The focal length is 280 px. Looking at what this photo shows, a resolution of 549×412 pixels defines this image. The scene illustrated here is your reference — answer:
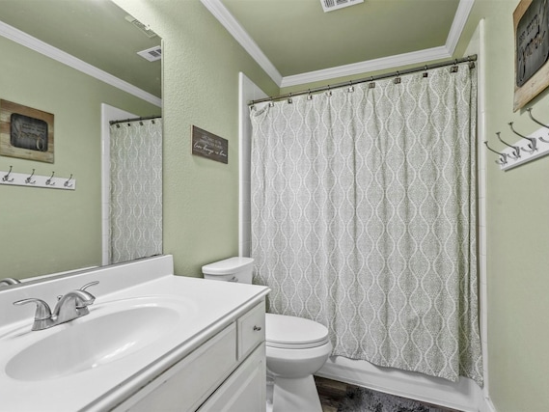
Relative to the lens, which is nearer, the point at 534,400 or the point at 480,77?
the point at 534,400

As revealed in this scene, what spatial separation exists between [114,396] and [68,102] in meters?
0.91

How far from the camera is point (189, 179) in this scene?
155 centimetres

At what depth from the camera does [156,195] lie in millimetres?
1333

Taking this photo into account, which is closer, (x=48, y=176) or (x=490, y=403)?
(x=48, y=176)

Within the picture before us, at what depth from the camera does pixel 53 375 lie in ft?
2.30

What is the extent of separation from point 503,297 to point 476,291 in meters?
0.32

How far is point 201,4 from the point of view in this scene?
167 cm

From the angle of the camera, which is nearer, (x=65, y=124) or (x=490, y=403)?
(x=65, y=124)

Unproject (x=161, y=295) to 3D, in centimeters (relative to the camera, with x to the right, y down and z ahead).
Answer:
(-43, 34, 104)

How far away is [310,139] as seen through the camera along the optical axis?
197cm

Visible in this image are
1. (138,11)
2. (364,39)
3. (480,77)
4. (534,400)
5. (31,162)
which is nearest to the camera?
(31,162)

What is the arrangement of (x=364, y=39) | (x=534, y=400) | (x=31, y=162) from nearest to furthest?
(x=31, y=162), (x=534, y=400), (x=364, y=39)

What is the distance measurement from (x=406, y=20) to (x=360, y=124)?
84 cm

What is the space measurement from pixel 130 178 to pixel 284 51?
1.74 m

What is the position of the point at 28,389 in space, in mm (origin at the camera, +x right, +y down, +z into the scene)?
(-443, 330, 494)

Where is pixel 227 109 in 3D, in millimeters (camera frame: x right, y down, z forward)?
(-330, -671, 1937)

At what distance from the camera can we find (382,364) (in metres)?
1.75

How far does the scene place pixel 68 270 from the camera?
0.95 meters

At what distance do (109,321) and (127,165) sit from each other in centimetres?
63

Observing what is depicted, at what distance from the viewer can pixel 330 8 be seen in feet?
5.91

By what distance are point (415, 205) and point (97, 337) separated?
169cm

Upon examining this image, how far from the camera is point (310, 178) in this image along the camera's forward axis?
1.96 metres
